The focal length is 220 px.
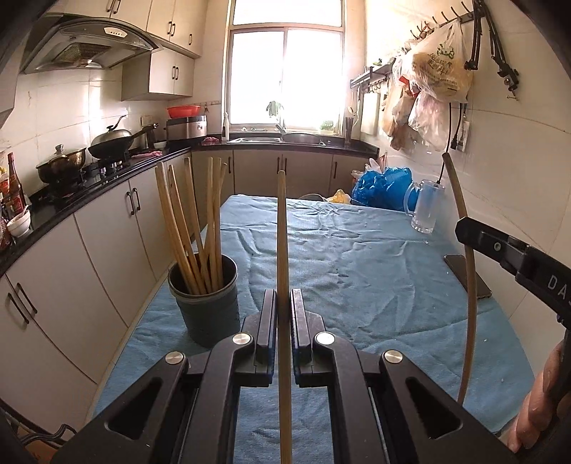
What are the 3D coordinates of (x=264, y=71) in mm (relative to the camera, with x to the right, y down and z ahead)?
(-192, -1650, 1695)

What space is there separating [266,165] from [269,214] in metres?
1.074

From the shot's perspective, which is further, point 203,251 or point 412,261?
point 412,261

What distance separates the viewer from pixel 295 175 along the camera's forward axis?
159.0 centimetres

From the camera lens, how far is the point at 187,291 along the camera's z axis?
243 millimetres

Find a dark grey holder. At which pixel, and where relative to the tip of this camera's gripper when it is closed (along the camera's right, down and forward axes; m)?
(207,303), offset (-0.078, 0.032, 0.079)

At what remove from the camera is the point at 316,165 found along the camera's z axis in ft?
5.049

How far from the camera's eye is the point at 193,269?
0.248 meters

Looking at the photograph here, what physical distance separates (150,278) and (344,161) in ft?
5.065

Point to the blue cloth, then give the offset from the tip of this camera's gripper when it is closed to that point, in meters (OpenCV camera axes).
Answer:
(357, 268), offset (0.147, 0.024, 0.289)

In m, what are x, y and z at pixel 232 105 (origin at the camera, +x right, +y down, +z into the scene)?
(-0.518, -1.351, 1.897)

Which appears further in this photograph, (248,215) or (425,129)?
(425,129)

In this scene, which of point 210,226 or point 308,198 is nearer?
point 210,226

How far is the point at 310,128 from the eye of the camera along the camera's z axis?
6.420 ft

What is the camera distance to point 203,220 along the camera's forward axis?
1.847 metres

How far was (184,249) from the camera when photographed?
9.55 inches

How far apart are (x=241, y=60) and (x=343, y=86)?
104.9 cm

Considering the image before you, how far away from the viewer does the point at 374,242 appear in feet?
1.673

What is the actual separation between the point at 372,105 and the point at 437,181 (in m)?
1.064
